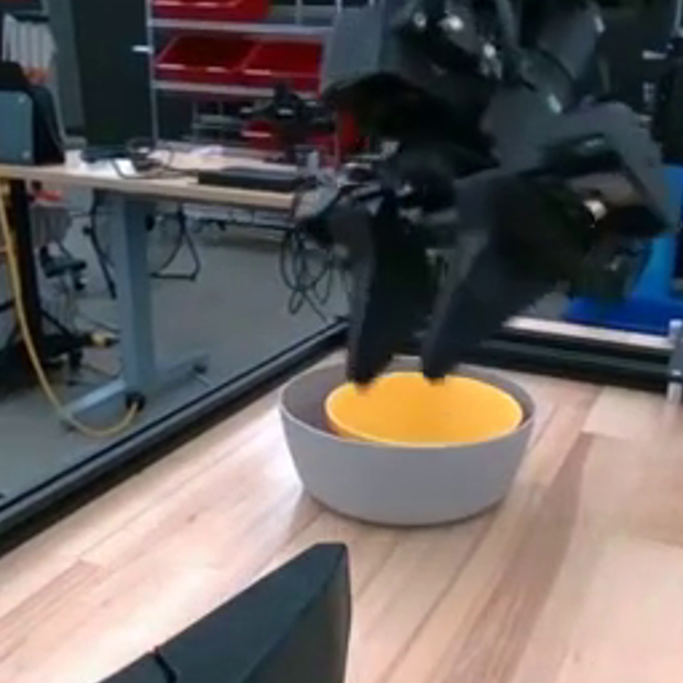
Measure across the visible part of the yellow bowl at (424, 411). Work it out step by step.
Physical size ≈ 12.6 cm
Opposite edges: (325, 407), (518, 407)
Apparent size = 518 - 325 = 193 px
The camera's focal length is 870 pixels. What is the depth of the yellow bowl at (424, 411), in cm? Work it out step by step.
Distance from the camera = focal length × physical size / apparent size = 870 × 12.6 / 193 = 56.8 cm
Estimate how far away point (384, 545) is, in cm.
50.0
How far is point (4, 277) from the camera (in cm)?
299.3
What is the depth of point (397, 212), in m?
0.388
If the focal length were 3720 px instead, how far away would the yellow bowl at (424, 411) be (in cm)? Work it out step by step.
Distance from the camera = focal length × physical size / apparent size = 3720 × 12.6 / 193 = 242.9 cm
